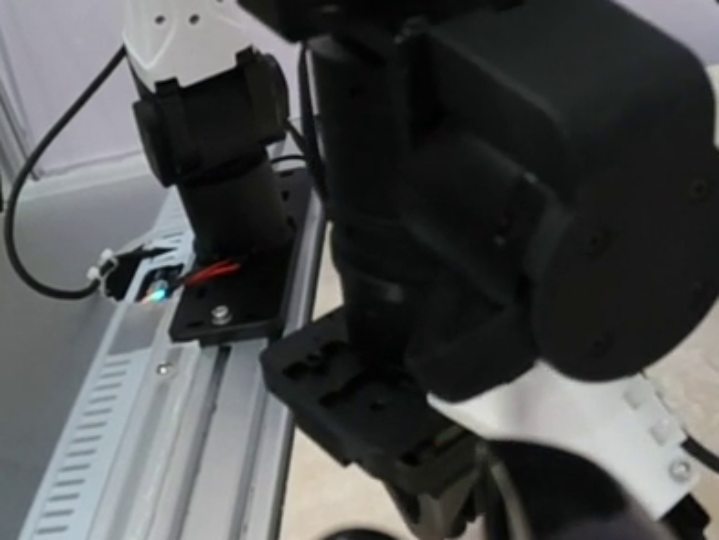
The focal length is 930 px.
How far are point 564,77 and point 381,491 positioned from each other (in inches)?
10.80

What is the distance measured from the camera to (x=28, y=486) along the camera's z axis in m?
0.459

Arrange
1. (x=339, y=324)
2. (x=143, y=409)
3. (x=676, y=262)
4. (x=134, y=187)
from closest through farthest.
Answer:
(x=676, y=262) < (x=339, y=324) < (x=143, y=409) < (x=134, y=187)

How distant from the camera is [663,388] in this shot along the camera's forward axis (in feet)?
1.367

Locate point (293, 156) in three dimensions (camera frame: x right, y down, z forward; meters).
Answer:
(-0.048, -0.083, 0.676)

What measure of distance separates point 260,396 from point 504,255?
1.045 ft

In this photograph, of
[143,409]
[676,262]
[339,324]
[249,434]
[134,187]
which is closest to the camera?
[676,262]

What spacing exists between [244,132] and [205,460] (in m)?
0.194

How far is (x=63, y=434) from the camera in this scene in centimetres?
48.9

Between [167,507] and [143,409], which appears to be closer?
[167,507]

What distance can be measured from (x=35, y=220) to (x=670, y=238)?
2.151 feet

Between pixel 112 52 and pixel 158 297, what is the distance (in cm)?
28.0

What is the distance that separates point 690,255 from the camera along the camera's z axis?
0.618ft

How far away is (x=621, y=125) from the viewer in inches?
6.40

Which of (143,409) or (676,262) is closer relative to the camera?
(676,262)

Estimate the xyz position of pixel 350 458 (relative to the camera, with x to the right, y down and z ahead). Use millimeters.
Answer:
(-3, 56, 275)

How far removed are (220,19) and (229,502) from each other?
0.254 meters

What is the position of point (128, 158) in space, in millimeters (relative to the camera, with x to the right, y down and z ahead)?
(-201, -98, 799)

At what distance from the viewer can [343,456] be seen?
27.9cm

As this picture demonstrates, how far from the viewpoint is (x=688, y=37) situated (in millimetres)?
746

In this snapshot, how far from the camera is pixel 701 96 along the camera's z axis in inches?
6.58

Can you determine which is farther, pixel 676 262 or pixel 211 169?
pixel 211 169

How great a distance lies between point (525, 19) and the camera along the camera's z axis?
0.189 metres
